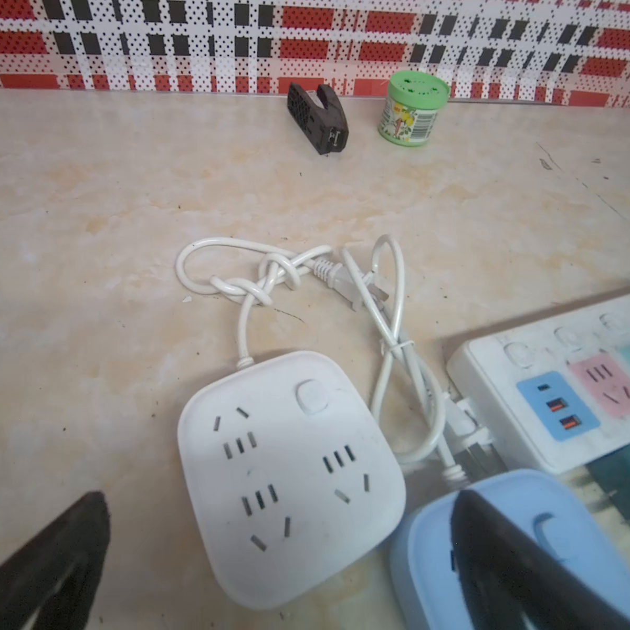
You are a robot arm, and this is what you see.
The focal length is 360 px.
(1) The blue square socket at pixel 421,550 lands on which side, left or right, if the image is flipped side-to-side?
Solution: left
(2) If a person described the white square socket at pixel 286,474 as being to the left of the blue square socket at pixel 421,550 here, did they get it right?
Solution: yes
